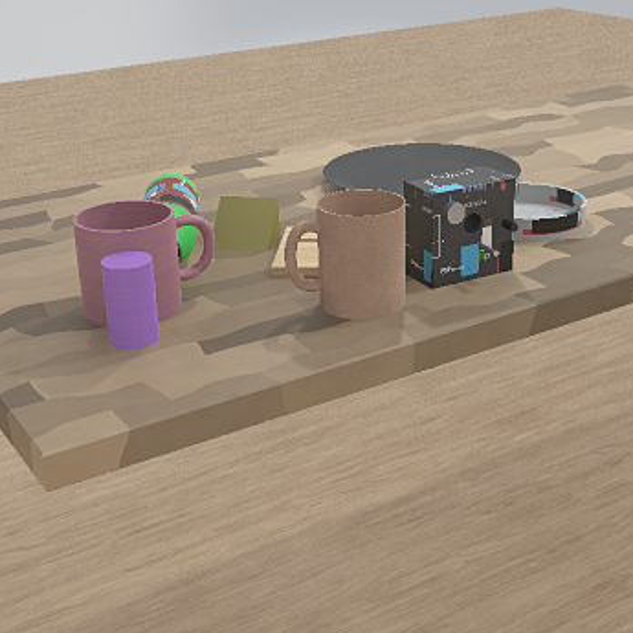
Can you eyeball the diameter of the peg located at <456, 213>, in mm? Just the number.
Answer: 19
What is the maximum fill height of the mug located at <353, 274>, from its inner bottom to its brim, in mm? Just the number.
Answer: 85
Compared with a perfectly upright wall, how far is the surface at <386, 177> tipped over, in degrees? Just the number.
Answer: 90
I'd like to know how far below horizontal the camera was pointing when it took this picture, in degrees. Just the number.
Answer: 24
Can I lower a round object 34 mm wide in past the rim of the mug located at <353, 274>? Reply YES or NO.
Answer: YES
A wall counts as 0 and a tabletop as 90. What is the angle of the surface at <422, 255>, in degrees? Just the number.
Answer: 0
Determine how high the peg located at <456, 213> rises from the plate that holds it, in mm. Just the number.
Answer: 8
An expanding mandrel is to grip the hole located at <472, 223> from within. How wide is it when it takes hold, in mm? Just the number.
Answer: 18
